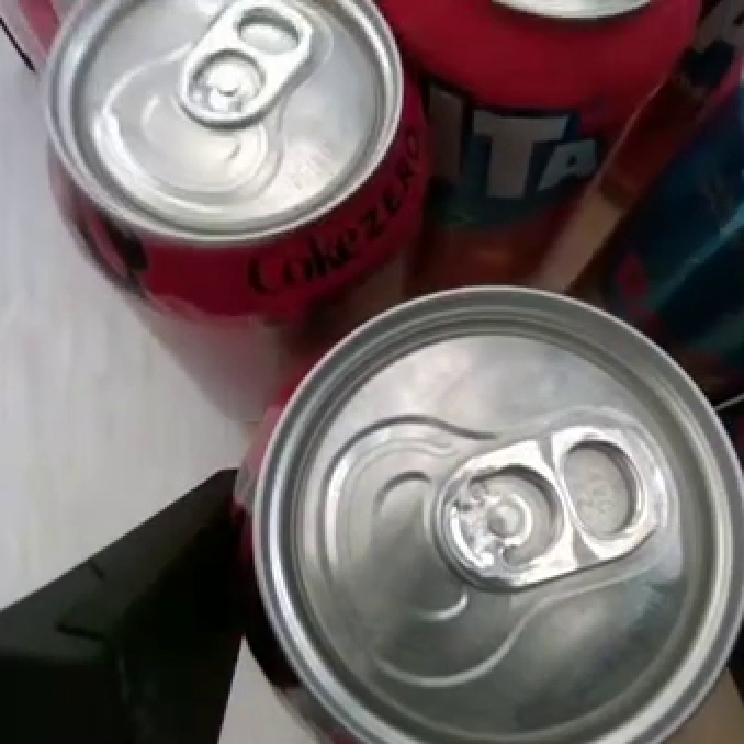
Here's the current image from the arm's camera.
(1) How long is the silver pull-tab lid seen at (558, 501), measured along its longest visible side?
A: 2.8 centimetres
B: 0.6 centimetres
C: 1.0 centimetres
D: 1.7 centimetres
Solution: A
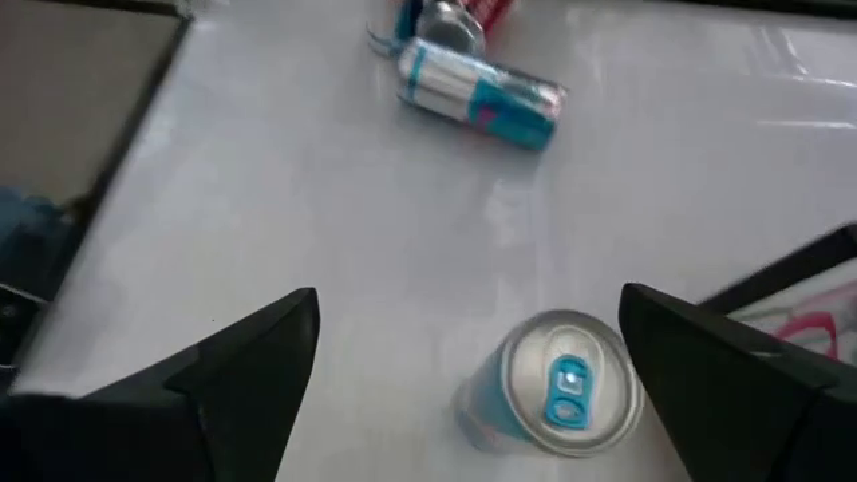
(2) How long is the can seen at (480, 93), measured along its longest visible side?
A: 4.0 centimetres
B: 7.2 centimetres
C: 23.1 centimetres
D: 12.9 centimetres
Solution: D
